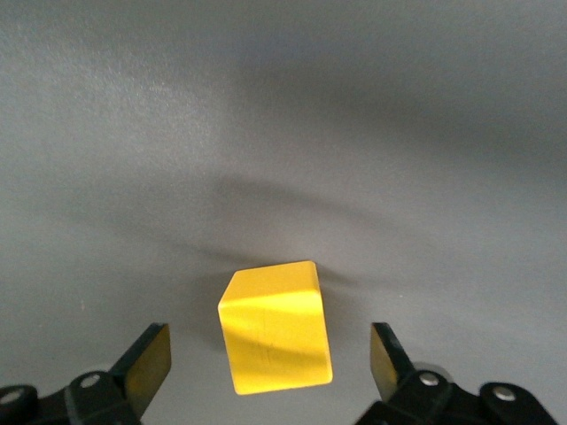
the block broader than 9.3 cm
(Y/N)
N
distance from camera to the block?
15.8 cm
